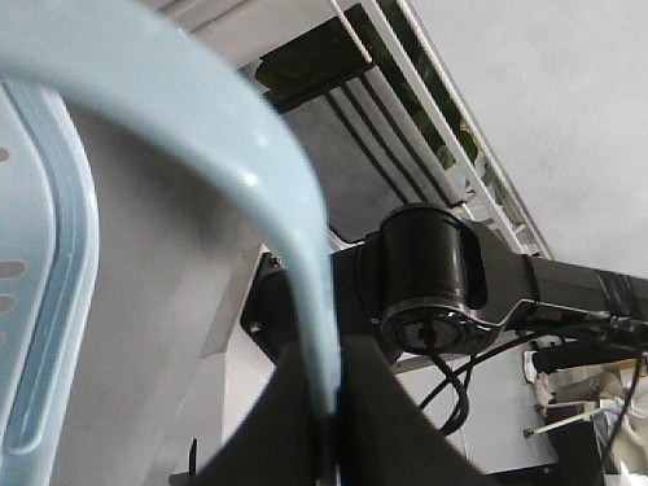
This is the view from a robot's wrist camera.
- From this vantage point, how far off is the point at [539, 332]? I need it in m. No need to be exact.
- Estimated at 0.46 metres.
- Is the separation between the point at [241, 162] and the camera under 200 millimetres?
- yes
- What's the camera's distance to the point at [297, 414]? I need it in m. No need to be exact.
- About 0.09 metres.
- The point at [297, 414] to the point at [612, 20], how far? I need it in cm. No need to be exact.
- Somewhere around 108 centimetres.
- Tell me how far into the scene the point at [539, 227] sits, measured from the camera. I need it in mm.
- I'd say 1315 millimetres.
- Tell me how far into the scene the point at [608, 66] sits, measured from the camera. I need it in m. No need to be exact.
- Maybe 1.05 metres.
